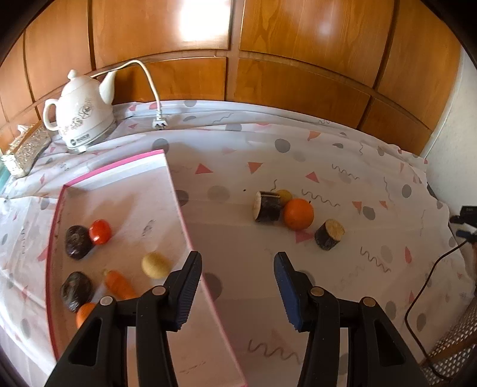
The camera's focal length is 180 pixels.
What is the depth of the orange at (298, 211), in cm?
21.4
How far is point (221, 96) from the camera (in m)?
0.390
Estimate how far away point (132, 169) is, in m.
0.242
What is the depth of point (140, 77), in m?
0.325
